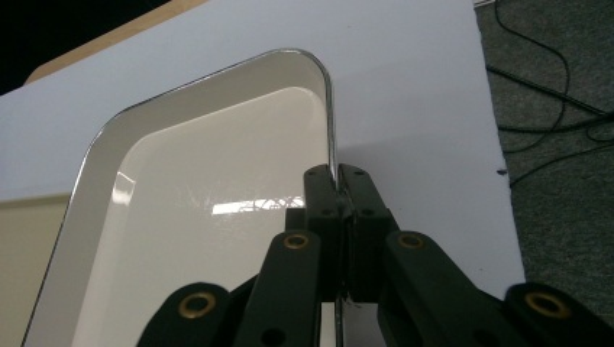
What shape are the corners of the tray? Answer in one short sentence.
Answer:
The tray's corners are rounded.
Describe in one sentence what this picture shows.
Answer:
A black robotic gripper is closed at the rim of a white tray with a dark edge, which sits on a white surface with cables on a grey carpet off to the right.
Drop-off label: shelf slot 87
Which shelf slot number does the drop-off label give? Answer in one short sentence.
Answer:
The drop-off label gives shelf slot 87.
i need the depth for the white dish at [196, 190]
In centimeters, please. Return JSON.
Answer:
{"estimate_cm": 19.6}
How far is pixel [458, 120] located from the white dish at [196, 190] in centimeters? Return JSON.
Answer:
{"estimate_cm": 15.4}
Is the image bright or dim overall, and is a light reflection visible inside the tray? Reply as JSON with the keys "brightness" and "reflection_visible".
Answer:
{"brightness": "dim", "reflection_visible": true}
